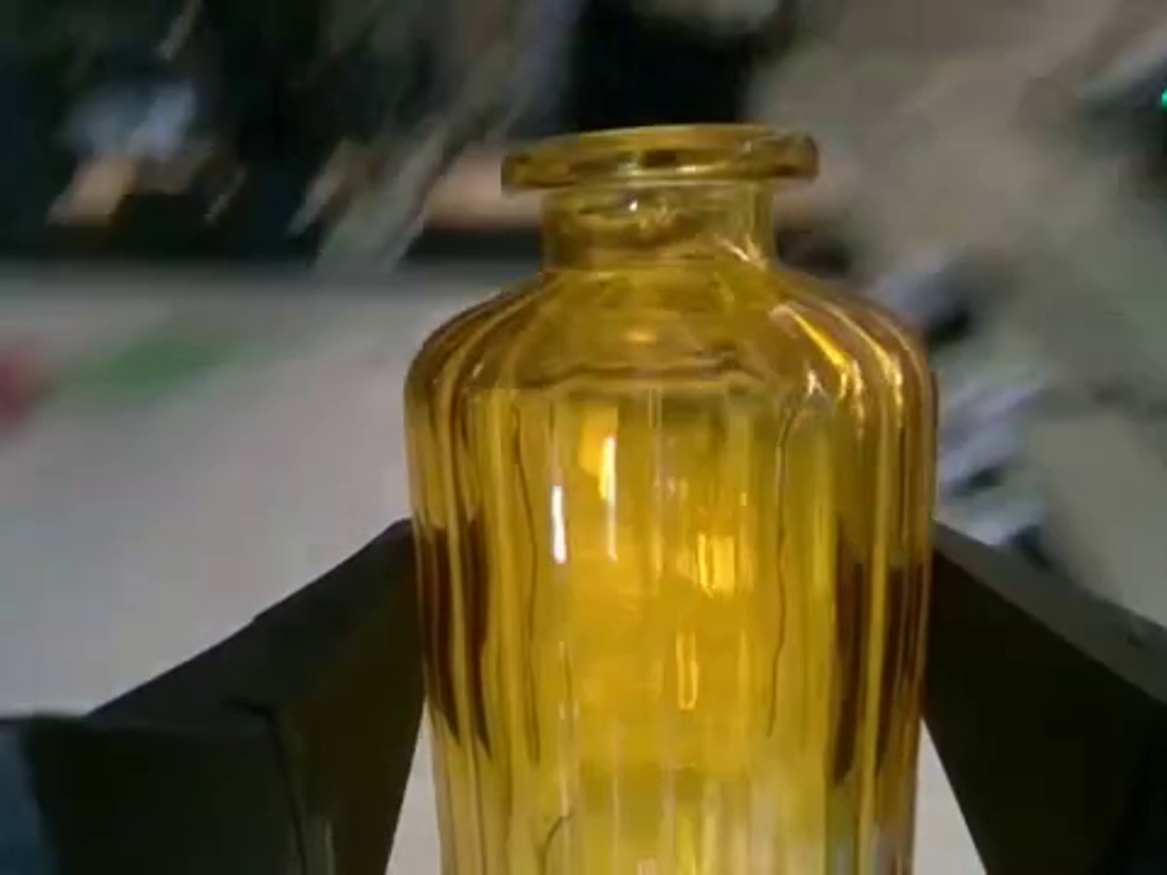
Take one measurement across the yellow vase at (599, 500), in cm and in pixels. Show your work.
Actual size ≈ 6.2 cm
Edge pixels: (414, 500), (932, 500)
Size in the image = 932 - 414 = 518 px
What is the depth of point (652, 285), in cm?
9.1
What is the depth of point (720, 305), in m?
0.089
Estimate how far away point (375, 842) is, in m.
0.080
